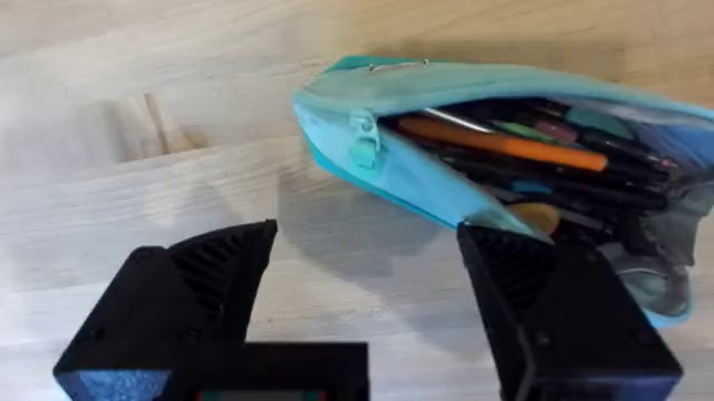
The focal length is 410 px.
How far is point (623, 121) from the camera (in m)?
0.224
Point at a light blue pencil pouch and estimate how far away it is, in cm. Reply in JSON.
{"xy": [370, 88], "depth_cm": 20.7}
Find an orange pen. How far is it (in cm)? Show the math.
Pixel: (422, 127)
Endpoints: (399, 122), (605, 164)
Apparent size = sqrt((605 - 399)^2 + (164 - 122)^2) = 210 px
Physical size ≈ 11.3 cm
Depth = focal length * physical size / apparent size = 410 * 11.3 / 210 = 22.1 cm
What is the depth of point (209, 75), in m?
0.285
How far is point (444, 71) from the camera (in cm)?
21.1
